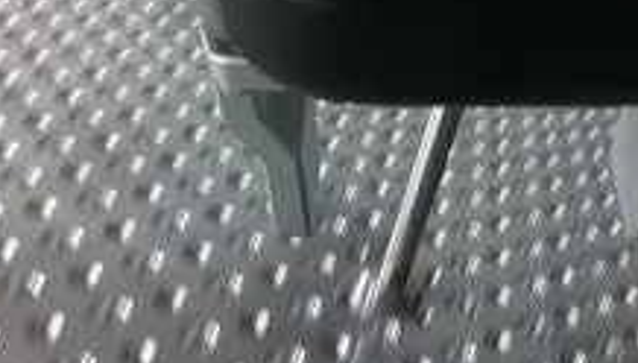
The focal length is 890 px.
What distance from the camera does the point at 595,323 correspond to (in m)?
0.241

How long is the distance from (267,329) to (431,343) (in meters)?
0.041

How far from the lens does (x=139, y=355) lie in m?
0.192

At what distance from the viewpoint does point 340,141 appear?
301mm

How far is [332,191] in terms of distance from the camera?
0.886 feet

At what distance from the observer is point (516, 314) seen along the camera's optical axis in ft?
0.774

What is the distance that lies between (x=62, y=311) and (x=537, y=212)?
0.504 feet

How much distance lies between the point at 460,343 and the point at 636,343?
0.055 m

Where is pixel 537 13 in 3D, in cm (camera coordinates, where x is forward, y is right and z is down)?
(8.1, 2.0, -1.6)

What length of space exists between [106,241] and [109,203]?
0.017 m

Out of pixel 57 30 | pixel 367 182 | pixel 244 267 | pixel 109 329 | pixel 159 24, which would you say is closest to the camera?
pixel 109 329

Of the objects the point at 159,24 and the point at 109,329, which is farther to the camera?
the point at 159,24

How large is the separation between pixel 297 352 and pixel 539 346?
6.6 centimetres

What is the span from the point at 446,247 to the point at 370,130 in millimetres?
71

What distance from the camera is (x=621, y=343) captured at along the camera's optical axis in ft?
0.773

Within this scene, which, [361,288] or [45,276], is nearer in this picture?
[45,276]

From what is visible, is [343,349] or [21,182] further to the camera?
[21,182]

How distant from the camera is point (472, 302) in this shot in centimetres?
23.5

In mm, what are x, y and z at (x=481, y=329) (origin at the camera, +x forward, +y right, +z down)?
(227, 42, 38)

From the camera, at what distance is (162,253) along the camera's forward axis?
225mm

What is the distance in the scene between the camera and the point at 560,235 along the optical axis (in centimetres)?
27.6

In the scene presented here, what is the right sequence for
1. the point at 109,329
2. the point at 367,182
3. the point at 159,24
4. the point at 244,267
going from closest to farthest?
the point at 109,329 → the point at 244,267 → the point at 367,182 → the point at 159,24

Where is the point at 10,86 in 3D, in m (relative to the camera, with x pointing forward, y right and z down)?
(0.281, -0.093, -0.029)
